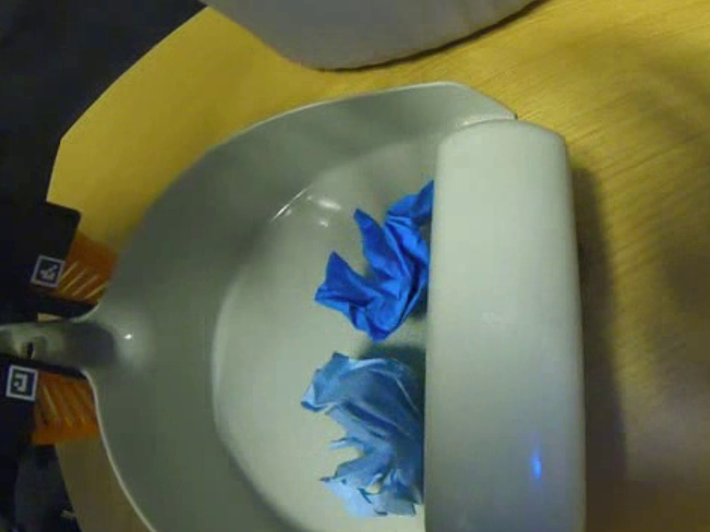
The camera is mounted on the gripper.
What distance is the spot at pixel (384, 68) from the camera at? Give it in metres. Just the number. Answer: 0.205
Depth reading at the spot at pixel (703, 122)? Give it in metres. Just the number. Answer: 0.123
please estimate depth for the spot at pixel (503, 89)
Give it in metres. Just the number. Answer: 0.168
which is deeper the spot at pixel (692, 175) or the spot at pixel (629, 33) Answer: spot at pixel (629, 33)
When you look at this photo, can you tell me which of the two, the spot at pixel (232, 266) or the spot at pixel (692, 190), is positioned farther away from the camera that took it? Answer: spot at pixel (232, 266)
For the log: distance between the spot at pixel (703, 122) and the spot at pixel (629, 33)? Give it in metres. Just the number. Answer: 0.055
